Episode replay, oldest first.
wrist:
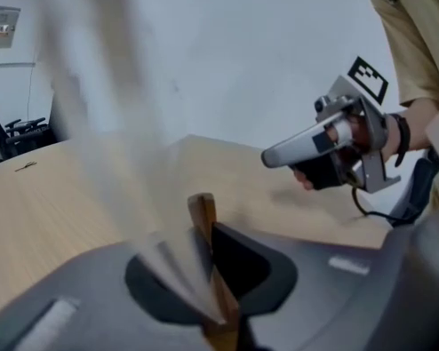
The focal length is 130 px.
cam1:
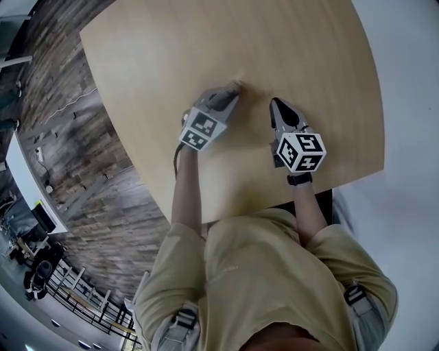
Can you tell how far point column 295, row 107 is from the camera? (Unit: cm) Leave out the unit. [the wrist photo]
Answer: 48.5
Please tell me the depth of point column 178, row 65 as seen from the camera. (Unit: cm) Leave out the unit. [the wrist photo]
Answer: 46.6
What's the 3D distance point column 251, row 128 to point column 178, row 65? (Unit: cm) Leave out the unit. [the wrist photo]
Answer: 44.3
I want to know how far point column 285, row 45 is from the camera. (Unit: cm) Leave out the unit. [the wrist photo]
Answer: 38.3
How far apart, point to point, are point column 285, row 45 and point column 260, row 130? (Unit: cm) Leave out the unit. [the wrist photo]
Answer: 38.3
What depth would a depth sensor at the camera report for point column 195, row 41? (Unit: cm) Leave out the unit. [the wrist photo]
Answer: 41.1
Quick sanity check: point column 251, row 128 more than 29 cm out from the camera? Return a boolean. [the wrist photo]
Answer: True
